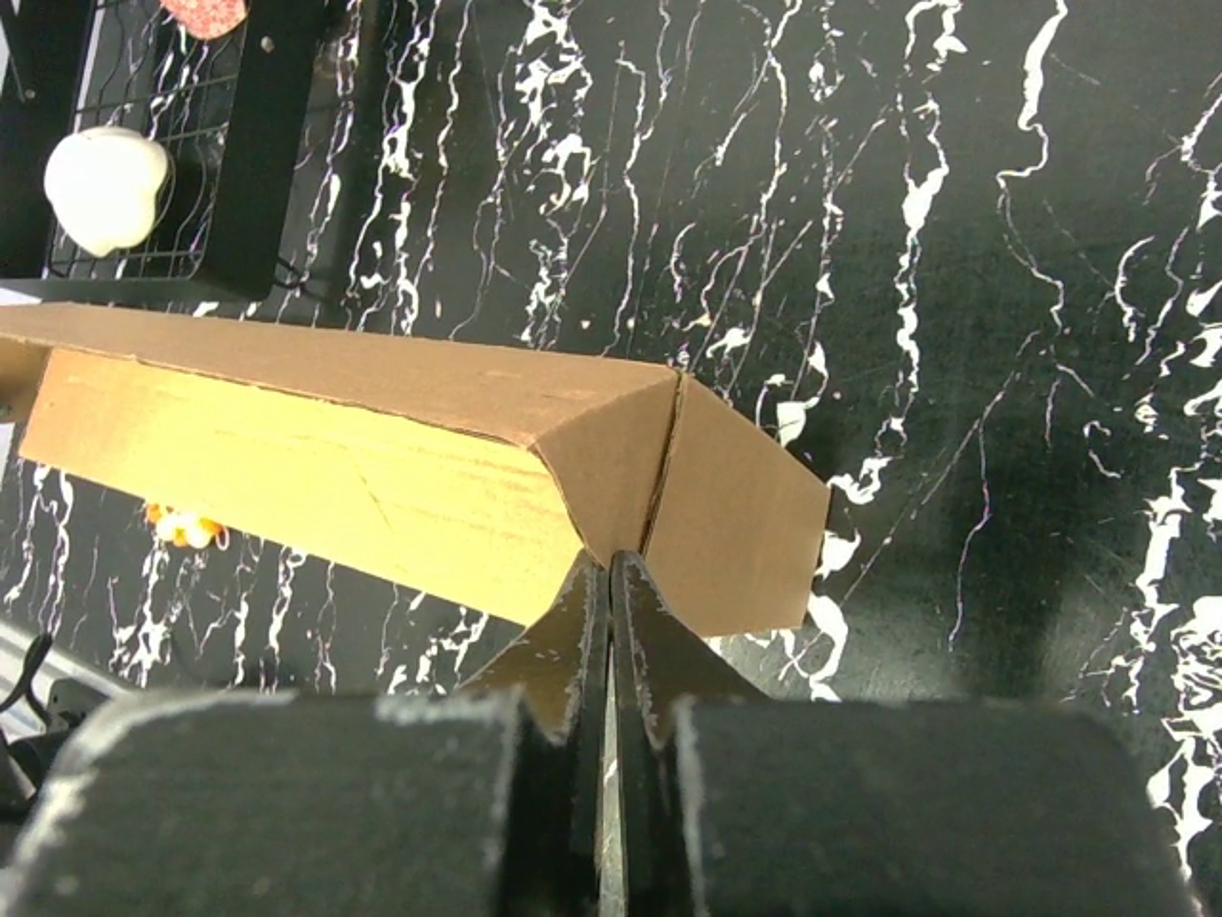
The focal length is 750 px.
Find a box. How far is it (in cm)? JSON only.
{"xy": [447, 469], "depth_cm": 18.8}
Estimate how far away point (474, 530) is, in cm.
18.2
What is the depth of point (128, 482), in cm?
24.4
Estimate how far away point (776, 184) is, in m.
0.352
